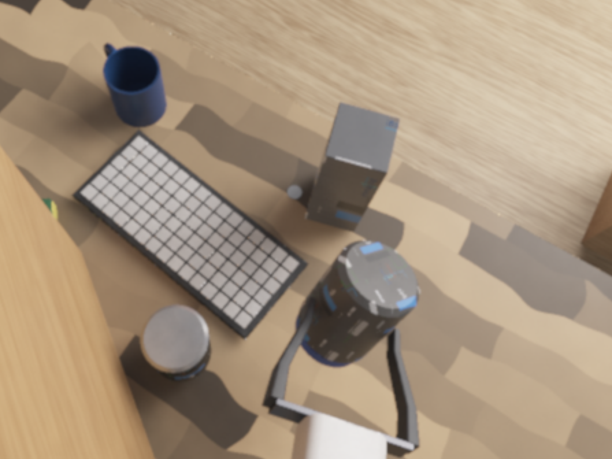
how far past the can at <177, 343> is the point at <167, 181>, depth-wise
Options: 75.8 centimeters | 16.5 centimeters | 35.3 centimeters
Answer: 16.5 centimeters
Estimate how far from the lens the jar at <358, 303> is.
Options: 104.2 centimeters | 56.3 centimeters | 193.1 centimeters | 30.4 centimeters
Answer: 56.3 centimeters
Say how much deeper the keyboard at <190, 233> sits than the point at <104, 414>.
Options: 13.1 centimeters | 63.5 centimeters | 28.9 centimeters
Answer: 28.9 centimeters
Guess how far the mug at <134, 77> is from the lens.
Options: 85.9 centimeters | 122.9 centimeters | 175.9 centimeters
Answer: 85.9 centimeters
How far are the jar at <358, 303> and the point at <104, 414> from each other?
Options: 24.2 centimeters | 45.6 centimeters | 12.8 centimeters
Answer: 24.2 centimeters
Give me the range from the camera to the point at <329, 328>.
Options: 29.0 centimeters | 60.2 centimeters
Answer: 60.2 centimeters
